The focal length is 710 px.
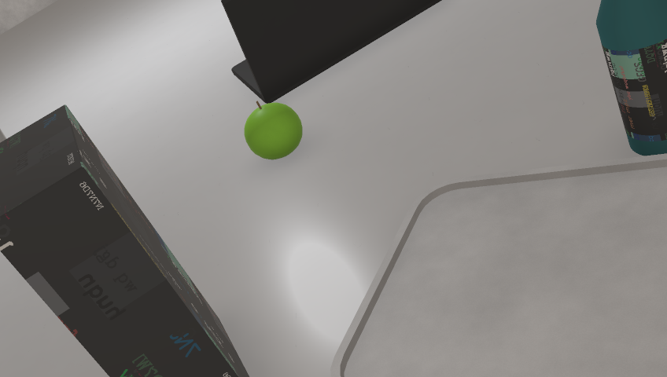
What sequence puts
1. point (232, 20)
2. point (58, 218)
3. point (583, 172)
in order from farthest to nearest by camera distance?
point (232, 20), point (583, 172), point (58, 218)

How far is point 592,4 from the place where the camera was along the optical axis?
0.812 meters

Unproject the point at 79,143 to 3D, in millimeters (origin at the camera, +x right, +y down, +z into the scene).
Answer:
(-157, -28, 438)

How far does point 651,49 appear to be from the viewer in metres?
0.493

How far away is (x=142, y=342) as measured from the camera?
425 millimetres

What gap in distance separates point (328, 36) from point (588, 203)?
0.531 meters

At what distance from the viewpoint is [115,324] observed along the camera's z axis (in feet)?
1.360

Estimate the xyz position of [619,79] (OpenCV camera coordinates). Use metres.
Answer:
(0.211, -0.081, 0.523)

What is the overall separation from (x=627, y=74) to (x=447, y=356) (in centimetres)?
24.3

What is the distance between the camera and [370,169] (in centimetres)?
72.5

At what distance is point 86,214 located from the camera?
38.8 centimetres

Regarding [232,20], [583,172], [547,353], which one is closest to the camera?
[547,353]

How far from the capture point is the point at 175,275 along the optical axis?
0.491 m

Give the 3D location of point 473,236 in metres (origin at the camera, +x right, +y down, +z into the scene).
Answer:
(0.111, 0.038, 0.558)

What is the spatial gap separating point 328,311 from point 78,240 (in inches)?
9.18

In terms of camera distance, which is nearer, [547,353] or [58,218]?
[58,218]

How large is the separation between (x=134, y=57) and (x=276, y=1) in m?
0.875

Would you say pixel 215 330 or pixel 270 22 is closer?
pixel 215 330

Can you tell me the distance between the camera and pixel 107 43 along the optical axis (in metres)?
1.948

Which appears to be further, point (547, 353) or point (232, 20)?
point (232, 20)

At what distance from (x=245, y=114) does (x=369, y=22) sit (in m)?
0.220

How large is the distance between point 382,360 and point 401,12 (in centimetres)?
65.0

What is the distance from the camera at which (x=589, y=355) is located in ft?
1.375
